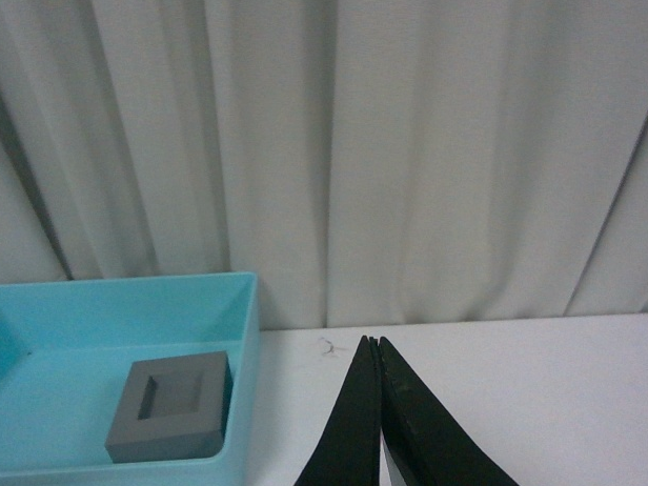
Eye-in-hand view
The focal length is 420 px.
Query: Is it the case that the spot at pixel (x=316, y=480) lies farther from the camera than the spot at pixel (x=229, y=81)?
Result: No.
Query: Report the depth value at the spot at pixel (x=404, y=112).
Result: 0.39 m, roughly.
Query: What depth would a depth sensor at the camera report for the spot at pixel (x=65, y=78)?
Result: 0.37 m or so.
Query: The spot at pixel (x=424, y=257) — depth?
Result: Its depth is about 0.50 m.
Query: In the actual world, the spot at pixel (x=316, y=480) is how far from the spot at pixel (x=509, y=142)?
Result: It comes to 0.44 m.
